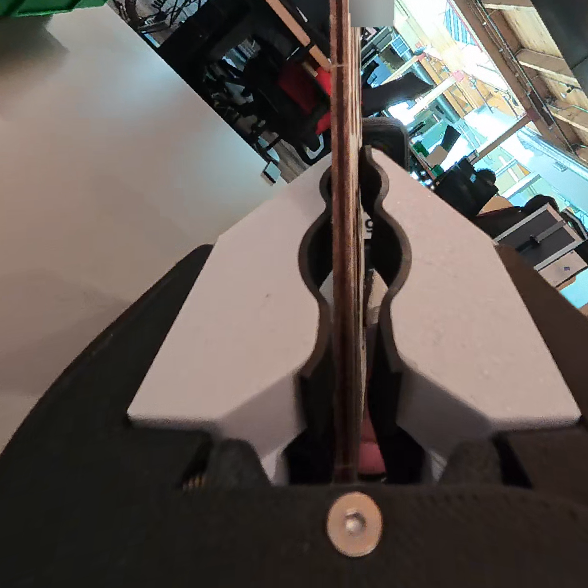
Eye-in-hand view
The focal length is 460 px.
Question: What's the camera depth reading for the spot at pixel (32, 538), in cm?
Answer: 6 centimetres.

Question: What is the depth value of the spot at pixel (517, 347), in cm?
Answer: 7 centimetres.

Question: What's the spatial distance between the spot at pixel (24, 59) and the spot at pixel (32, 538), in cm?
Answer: 32 centimetres.

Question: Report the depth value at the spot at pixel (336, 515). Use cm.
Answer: 6 centimetres.

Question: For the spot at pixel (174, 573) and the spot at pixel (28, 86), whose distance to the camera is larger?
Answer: The spot at pixel (28, 86).

